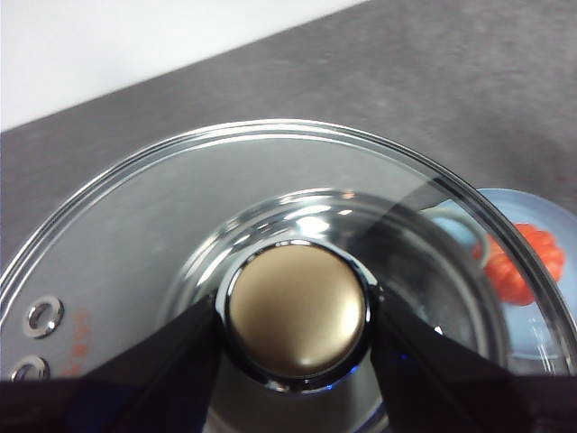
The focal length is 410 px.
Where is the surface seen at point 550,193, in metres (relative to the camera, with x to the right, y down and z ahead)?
(0.327, -0.030, 0.528)

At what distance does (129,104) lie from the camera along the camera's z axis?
685 mm

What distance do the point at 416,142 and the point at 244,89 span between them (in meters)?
0.300

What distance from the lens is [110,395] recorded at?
0.210 feet

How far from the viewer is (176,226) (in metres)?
0.174

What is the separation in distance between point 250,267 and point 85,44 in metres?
0.666

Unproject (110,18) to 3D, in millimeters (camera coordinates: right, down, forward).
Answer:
(-281, -302, 626)

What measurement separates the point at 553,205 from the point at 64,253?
20.47 inches

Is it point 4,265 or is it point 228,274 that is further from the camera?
point 4,265

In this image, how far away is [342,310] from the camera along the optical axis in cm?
10.6

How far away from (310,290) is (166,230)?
0.290 ft

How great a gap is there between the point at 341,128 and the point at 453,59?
0.621 m

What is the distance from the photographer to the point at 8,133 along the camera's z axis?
65.2 cm

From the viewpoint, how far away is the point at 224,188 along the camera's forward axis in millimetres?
182

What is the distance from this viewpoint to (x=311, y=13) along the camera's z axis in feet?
2.662

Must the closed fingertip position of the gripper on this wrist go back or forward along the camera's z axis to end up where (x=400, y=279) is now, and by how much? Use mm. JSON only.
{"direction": "forward", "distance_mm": 33}

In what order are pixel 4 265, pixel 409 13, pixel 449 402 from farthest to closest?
pixel 409 13 → pixel 4 265 → pixel 449 402

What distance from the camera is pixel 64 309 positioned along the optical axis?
156 millimetres

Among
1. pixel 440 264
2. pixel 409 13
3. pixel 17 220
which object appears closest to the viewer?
pixel 440 264

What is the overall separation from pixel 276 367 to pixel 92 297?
9.5 centimetres

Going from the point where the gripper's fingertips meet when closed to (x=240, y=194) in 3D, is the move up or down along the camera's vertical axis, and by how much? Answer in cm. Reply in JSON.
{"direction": "up", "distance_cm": 3.7}

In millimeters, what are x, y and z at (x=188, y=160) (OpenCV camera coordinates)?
(-49, -26, 189)

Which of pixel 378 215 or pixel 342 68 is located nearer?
pixel 378 215

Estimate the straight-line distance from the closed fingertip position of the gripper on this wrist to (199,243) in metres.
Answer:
0.057

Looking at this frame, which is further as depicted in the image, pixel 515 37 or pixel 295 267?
pixel 515 37

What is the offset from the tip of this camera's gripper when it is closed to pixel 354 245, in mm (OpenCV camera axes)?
(25, -15, 39)

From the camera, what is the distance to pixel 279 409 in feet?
0.372
